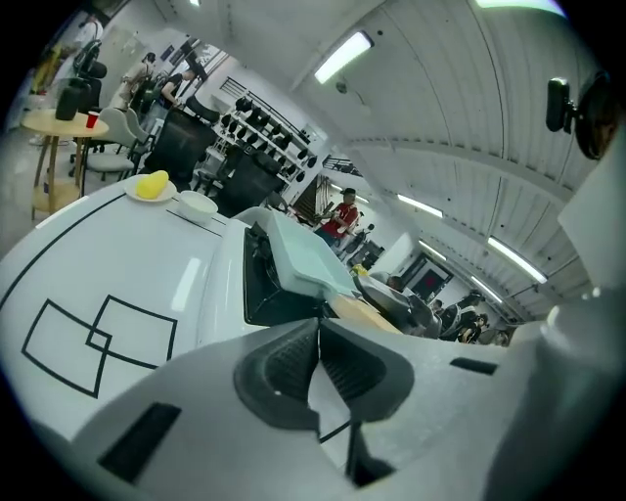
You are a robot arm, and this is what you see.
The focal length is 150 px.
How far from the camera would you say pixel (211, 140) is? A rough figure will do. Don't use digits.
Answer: one hundred three centimetres
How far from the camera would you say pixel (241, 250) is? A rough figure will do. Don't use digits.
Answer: twenty-two centimetres
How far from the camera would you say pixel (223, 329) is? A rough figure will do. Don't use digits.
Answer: eleven centimetres
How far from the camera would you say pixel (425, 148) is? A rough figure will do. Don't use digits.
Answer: one hundred sixty-eight centimetres
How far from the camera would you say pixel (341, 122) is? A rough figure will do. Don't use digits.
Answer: two hundred seventy-four centimetres
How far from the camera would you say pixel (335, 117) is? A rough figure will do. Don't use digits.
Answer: two hundred sixty-nine centimetres
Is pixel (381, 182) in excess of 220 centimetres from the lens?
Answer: yes
